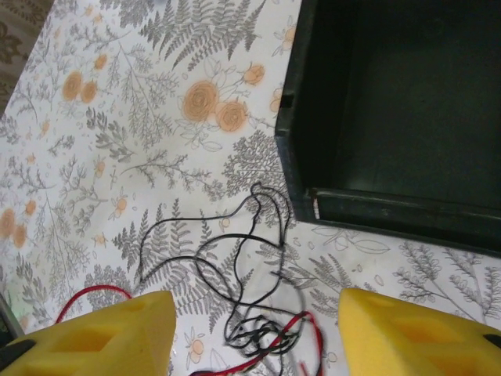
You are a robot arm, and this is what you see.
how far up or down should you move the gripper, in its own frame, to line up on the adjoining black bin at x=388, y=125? Up: 2.4 cm
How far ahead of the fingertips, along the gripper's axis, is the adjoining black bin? Approximately 12.8 cm
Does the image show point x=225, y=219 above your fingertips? Yes
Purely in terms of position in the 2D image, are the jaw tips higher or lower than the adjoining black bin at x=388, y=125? Lower
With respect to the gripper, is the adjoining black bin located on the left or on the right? Right
